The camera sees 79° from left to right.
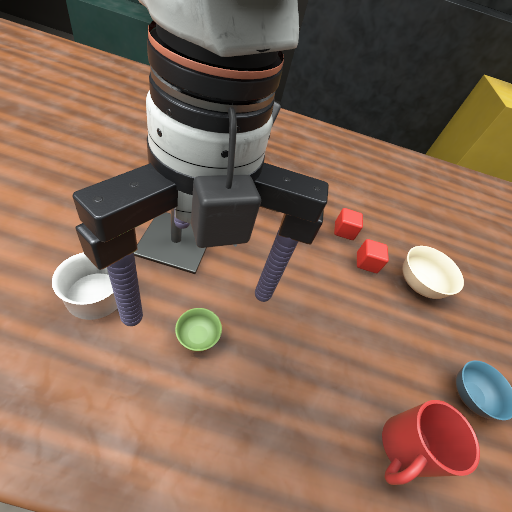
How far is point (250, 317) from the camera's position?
49.1 cm

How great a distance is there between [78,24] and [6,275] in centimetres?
176.6

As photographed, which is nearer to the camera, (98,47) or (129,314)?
(129,314)

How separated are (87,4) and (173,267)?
1750 mm

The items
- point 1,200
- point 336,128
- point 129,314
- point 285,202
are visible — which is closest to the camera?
point 285,202

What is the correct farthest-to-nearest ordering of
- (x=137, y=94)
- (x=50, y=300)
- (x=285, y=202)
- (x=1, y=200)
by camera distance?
(x=137, y=94), (x=1, y=200), (x=50, y=300), (x=285, y=202)

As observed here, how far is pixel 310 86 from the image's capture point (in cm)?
167.6

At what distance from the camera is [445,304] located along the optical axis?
59.5 cm

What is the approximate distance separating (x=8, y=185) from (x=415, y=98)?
5.889ft

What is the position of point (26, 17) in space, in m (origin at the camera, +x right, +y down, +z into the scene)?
(-2.051, -2.132, 2.767)

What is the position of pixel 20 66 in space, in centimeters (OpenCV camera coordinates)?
(-59.9, -48.2, 78.7)

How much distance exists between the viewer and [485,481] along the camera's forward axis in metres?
0.416

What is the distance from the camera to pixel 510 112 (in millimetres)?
1265

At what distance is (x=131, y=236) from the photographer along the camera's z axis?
6.82 inches

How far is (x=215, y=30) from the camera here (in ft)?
0.370

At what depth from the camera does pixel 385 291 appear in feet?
1.914

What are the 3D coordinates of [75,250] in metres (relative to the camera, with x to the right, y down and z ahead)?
(-0.291, -0.009, 0.499)

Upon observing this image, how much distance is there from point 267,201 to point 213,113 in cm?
6.7

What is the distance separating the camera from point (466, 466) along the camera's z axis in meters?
0.348

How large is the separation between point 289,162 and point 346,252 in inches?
11.45

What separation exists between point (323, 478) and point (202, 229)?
0.376 meters

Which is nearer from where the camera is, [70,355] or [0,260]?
[70,355]
